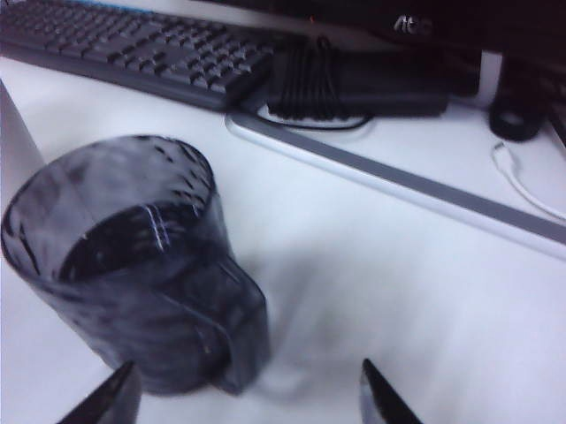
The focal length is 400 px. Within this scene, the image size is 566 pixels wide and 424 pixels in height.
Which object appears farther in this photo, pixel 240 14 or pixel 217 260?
pixel 240 14

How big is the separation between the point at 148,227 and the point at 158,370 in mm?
66

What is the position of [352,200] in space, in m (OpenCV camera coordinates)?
(0.044, -0.007, 0.276)

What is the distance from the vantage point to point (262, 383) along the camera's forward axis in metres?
0.192

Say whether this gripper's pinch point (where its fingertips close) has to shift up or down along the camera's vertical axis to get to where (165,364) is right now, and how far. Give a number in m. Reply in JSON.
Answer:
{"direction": "down", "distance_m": 0.027}

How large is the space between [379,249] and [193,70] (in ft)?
0.781

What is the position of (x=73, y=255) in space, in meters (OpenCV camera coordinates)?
(-0.096, 0.020, 0.181)

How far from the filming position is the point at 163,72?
1.215 feet

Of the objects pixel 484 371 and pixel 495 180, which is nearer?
pixel 484 371

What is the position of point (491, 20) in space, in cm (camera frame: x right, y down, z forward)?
(11.3, -10.6, 22.4)

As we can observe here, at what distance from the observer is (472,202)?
0.258 metres

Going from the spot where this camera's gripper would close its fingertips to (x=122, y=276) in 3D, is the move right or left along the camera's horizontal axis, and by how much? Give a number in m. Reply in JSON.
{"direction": "left", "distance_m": 0.044}

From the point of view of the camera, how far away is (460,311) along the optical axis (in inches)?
8.35

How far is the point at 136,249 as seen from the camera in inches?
7.74

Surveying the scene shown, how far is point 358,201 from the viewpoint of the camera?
27.4cm

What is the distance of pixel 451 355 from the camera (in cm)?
19.6

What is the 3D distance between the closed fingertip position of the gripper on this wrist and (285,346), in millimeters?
114

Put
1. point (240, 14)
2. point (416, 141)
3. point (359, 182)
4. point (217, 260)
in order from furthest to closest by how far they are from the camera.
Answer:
point (240, 14) → point (416, 141) → point (359, 182) → point (217, 260)

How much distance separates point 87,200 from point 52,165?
2.1 cm

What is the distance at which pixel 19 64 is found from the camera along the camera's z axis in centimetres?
46.7

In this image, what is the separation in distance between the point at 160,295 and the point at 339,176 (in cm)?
18.4

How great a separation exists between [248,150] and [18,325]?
0.190m

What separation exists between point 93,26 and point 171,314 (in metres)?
0.445

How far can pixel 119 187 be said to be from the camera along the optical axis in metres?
0.187

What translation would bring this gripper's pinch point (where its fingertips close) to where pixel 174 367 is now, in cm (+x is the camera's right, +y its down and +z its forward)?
(-3.9, 2.9, 7.6)

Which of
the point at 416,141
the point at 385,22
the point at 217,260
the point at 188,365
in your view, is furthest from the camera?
the point at 416,141
